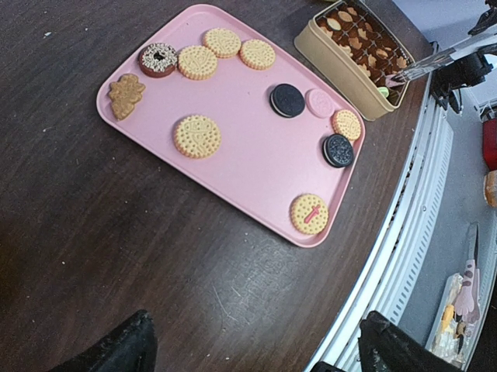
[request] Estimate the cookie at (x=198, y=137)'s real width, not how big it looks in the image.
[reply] Around 50 mm
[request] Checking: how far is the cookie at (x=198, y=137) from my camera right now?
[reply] Around 262 mm
